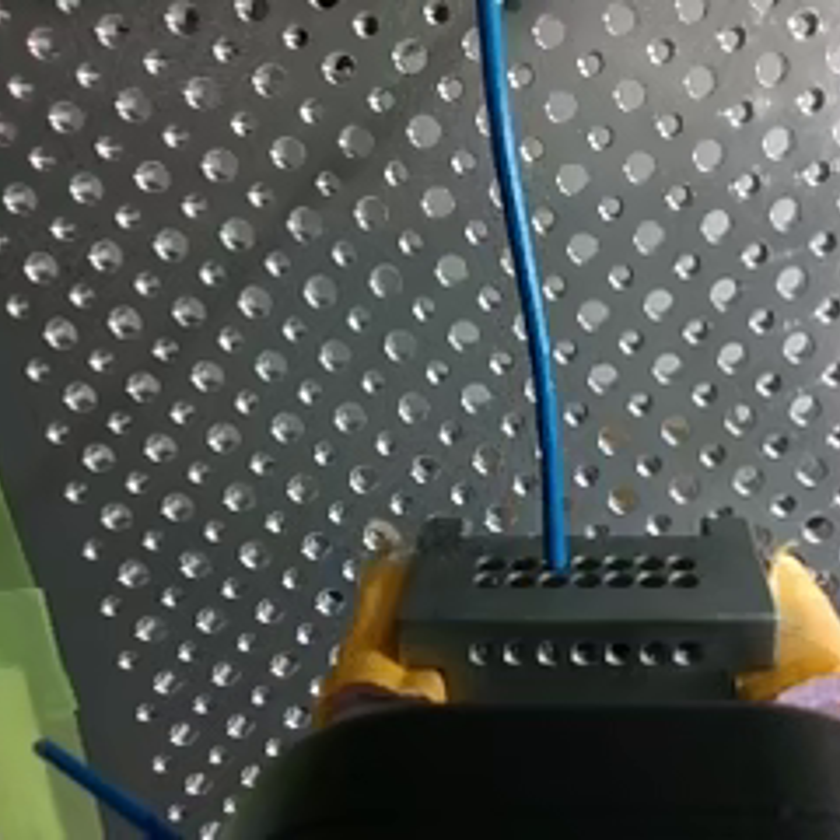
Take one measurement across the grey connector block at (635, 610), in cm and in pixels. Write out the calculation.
Physical span ≈ 4.0 cm
Endpoints: (400, 614), (771, 609)
Span in the image = √((771 − 400)² + (614 − 609)²) = 371 px
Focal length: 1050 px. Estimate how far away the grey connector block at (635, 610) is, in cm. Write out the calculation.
Distance from the camera = focal length × physical span / span in the image = 1050 × 4.0 / 371 = 11.3 cm
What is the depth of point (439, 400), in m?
0.33
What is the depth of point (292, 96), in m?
0.30
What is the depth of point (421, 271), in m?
0.31
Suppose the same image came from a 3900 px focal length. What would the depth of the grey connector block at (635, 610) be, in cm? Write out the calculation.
Distance from the camera = focal length × physical span / span in the image = 3900 × 4.0 / 371 = 42.0 cm
